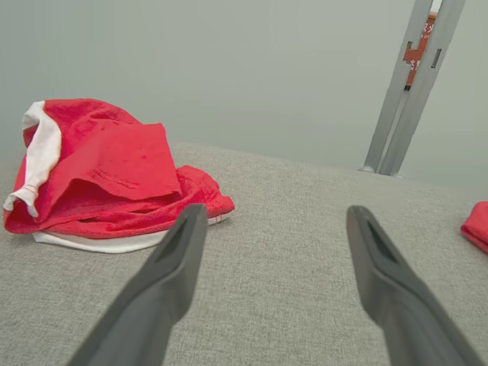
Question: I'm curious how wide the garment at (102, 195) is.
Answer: 17.8 cm

